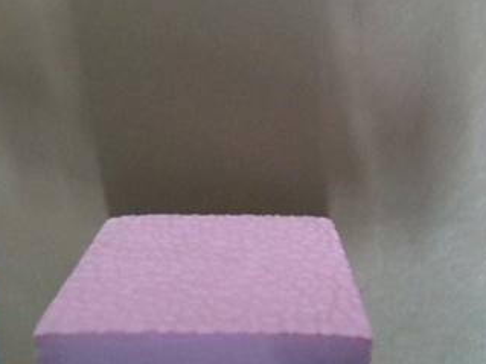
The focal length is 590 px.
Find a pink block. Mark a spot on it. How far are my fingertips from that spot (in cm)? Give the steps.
Where the fingertips would meet: at (217, 362), depth ≈ 16.4 cm
Pink block: at (204, 341), depth ≈ 10.3 cm
Forward = object depth - fingertip depth = 10.3 - 16.4 = -6.1 cm
Right of the fingertips ≈ 0.2 cm
Down from the fingertips ≈ -2.7 cm
Straight-line distance = √(forward² + right² + down²) = √((-6.1)² + 0.2² + (-2.7)²) = 6.7 cm
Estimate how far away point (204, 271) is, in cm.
12.4
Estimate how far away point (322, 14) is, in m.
0.161
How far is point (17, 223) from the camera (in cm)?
19.6
